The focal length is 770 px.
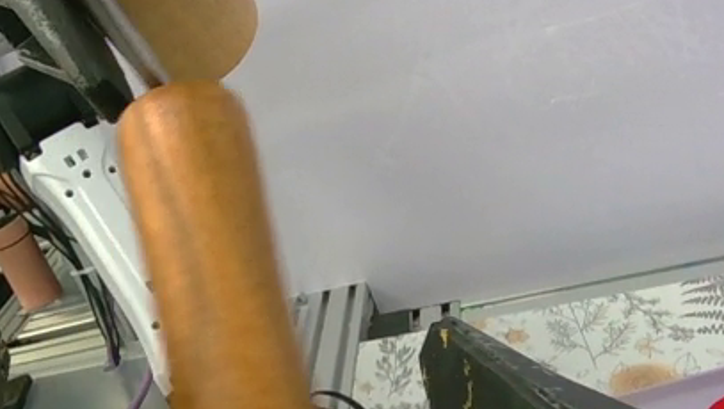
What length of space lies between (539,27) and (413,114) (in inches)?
5.18

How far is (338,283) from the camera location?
849 mm

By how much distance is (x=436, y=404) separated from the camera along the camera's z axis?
0.476ft

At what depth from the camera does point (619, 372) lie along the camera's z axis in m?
0.620

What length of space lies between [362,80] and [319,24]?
6.7 cm

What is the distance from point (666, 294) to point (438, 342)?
0.596 meters

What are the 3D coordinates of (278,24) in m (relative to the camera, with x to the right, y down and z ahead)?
(-0.080, -0.168, 0.721)

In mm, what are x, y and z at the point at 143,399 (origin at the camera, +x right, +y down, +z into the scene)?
(-224, 201, 759)

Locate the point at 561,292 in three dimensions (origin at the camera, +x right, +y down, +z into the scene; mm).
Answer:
(180, 83, 757)

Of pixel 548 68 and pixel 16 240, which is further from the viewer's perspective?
pixel 16 240

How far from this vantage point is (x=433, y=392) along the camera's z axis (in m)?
0.149

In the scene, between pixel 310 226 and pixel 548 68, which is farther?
pixel 310 226

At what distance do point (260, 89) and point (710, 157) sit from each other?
412mm

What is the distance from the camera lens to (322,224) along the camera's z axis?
32.18 inches

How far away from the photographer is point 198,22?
18.5 centimetres

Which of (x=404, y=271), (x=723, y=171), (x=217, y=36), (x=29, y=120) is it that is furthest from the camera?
(x=404, y=271)

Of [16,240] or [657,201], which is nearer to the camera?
[657,201]

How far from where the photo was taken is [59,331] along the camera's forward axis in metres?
0.967

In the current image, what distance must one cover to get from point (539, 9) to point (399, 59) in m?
0.124

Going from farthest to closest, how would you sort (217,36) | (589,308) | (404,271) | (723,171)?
1. (404,271)
2. (723,171)
3. (589,308)
4. (217,36)

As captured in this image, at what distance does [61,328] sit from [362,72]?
543mm

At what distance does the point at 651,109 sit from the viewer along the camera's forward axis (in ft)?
2.426

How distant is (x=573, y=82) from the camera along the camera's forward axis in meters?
0.732
